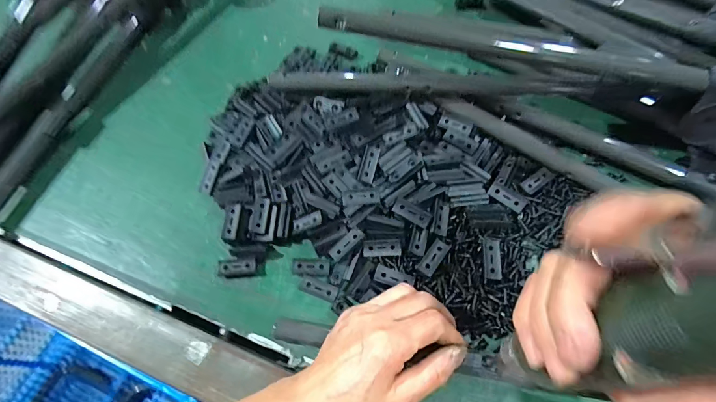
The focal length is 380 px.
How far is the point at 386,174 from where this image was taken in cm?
36.2

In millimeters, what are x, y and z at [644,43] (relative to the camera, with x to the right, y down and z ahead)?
(289, -160, 388)

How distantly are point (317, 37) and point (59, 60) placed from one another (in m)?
0.305

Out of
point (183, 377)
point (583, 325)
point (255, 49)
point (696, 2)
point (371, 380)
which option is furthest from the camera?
point (255, 49)

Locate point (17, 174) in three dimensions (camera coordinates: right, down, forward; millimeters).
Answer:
(-355, -27, 400)

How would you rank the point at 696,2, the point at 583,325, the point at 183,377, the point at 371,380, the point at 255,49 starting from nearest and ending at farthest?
the point at 583,325 → the point at 371,380 → the point at 183,377 → the point at 696,2 → the point at 255,49

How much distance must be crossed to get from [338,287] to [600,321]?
0.227m

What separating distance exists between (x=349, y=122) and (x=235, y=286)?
194mm

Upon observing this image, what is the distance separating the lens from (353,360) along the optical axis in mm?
252

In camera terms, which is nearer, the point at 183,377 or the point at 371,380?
the point at 371,380

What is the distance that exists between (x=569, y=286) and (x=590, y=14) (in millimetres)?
395

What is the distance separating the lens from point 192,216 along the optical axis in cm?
37.6

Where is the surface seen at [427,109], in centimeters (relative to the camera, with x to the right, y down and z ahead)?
(7.2, -9.4, 39.7)

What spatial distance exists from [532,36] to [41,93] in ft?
1.835

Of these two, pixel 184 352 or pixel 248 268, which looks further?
pixel 248 268

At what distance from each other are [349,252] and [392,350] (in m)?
0.116

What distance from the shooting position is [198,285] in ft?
1.164

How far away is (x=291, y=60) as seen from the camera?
45.3 centimetres

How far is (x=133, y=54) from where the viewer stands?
49.1 centimetres

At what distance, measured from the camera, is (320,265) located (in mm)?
351

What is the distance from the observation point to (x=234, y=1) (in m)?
0.523

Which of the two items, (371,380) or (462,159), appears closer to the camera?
(371,380)

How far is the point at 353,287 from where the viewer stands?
34.2 centimetres
